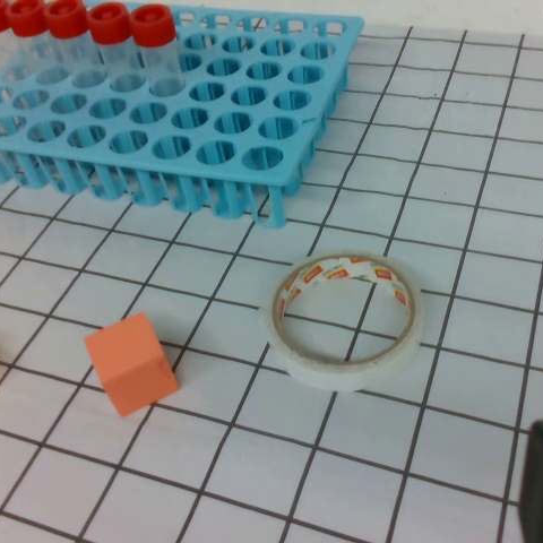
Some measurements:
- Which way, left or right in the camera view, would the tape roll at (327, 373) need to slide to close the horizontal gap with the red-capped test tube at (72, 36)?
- left
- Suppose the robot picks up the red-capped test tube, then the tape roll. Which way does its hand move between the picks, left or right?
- right
